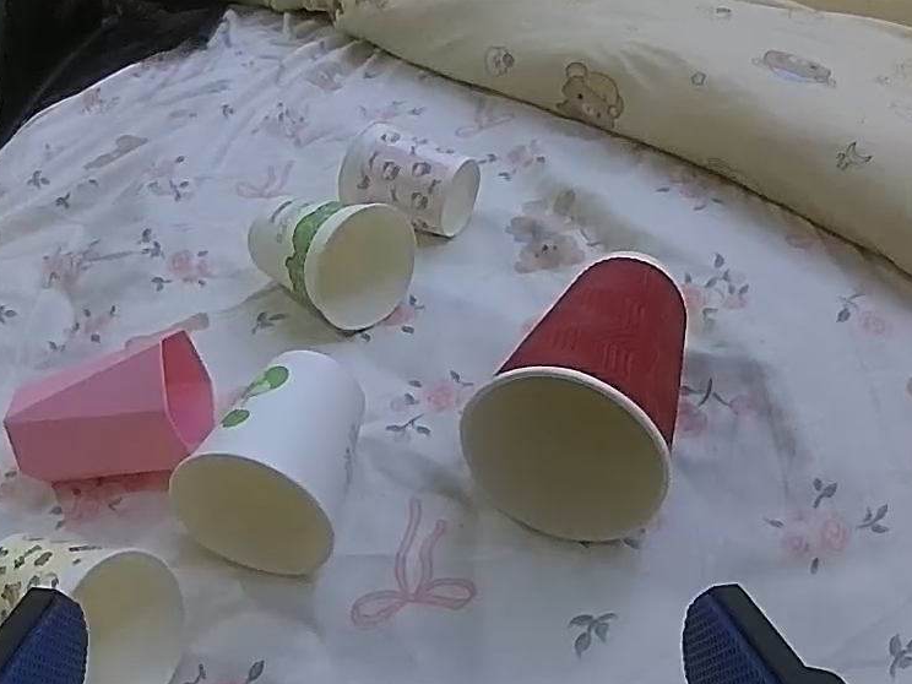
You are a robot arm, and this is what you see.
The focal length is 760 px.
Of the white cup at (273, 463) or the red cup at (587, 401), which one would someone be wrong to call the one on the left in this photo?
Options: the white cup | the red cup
the red cup
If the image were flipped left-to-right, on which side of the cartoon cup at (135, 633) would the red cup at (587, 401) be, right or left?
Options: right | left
left
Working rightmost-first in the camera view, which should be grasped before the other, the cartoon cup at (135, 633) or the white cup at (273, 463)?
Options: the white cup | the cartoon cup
the white cup
